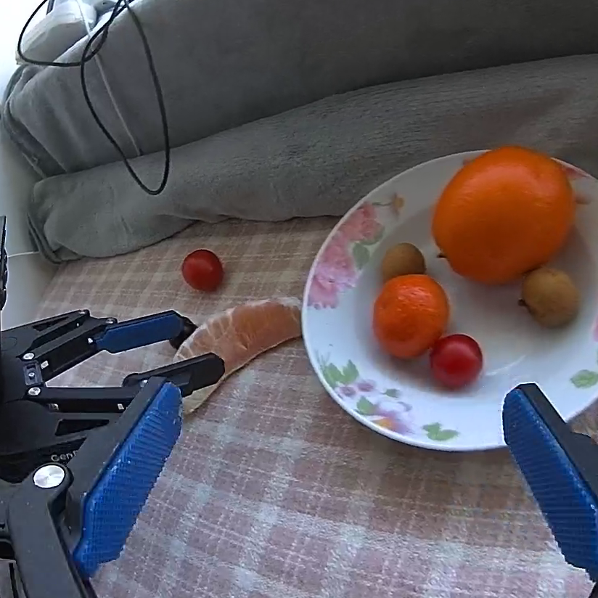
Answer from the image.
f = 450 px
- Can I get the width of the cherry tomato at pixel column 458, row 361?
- About 2.4 centimetres.
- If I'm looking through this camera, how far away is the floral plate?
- About 17.4 centimetres.
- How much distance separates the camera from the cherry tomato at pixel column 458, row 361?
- About 19.5 centimetres.
